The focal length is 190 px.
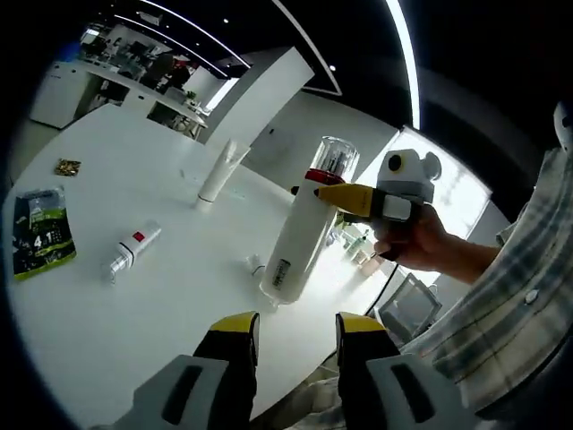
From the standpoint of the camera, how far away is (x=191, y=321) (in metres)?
0.184

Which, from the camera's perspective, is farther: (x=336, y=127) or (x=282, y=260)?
(x=336, y=127)

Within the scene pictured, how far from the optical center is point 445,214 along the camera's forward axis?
1934 millimetres

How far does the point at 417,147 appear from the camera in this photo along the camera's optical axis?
7.192 ft

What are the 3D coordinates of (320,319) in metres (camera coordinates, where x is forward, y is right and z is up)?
(0.381, 0.058, -0.205)

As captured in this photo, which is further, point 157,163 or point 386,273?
point 386,273

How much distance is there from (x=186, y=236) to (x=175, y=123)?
3.323 meters

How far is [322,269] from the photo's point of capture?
2.178 ft

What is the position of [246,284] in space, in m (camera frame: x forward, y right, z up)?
(0.322, -0.086, -0.104)

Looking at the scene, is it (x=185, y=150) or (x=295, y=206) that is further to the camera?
(x=185, y=150)

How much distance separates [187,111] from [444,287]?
4.175m

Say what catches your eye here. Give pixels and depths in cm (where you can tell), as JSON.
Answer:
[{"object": "white pump bottle", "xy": [298, 240], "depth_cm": 16.4}, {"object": "white table", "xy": [134, 314]}, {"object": "small tube", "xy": [255, 264], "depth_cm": 36.4}, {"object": "green sachet", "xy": [40, 237]}, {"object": "white tube", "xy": [218, 172], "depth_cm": 37.5}]

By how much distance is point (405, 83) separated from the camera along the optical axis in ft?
5.340

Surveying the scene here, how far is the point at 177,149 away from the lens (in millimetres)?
612

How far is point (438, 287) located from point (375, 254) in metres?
1.575

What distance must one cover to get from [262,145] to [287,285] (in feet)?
12.225

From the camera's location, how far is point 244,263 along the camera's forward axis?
371 mm

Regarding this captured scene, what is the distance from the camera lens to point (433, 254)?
202 millimetres
